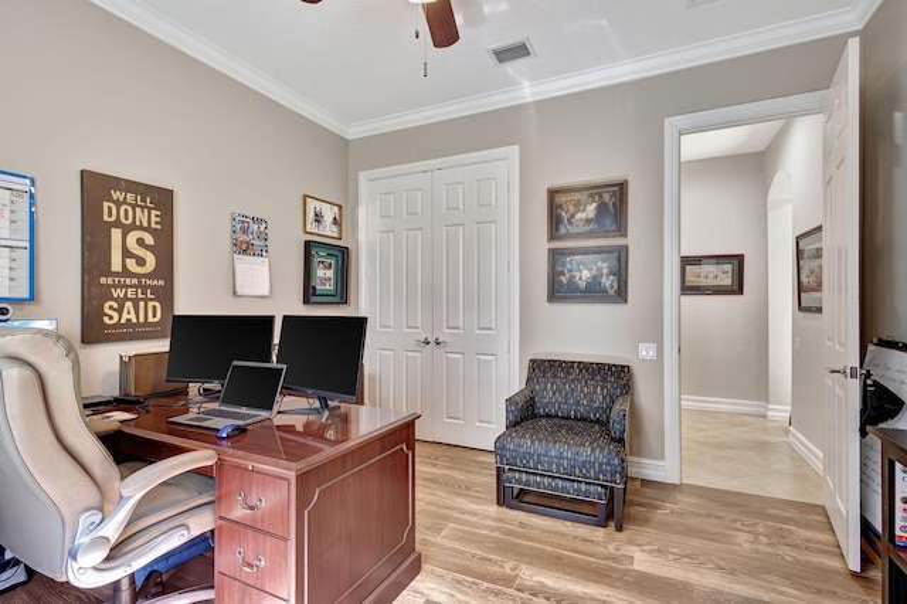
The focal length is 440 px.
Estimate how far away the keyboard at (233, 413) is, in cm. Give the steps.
Edge pixels: (197, 414), (262, 414)
Actual size ≈ 28.9 cm
Size in the image = 262 - 197 = 65 px
Depth = focal length * actual size / size in the image = 440 * 28.9 / 65 = 195.6 cm
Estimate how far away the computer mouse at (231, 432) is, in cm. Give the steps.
Edge pixels: (217, 435), (246, 428)
Actual size ≈ 11.5 cm
Size in the image = sqrt((246 - 217)^2 + (435 - 428)^2) = 30 px
Depth = focal length * actual size / size in the image = 440 * 11.5 / 30 = 168.7 cm
